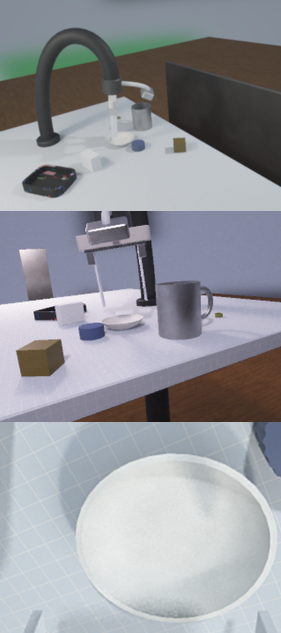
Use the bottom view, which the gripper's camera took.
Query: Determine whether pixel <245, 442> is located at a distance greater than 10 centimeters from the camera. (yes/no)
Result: yes
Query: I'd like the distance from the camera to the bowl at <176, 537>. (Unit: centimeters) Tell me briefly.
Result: In this image, the depth of the bowl at <176, 537> is roughly 19.8 centimeters.
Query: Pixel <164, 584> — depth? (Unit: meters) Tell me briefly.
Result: Pixel <164, 584> has a depth from the camera of 0.211 meters.
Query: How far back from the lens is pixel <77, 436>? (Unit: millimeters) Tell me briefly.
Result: The camera sees pixel <77, 436> at a depth of 179 millimeters.
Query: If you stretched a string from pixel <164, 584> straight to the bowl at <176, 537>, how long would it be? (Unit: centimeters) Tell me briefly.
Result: The straight-line distance between pixel <164, 584> and the bowl at <176, 537> is 2.9 centimeters.
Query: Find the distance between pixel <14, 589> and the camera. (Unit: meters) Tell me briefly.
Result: Pixel <14, 589> appears at a camera distance of 0.232 meters.
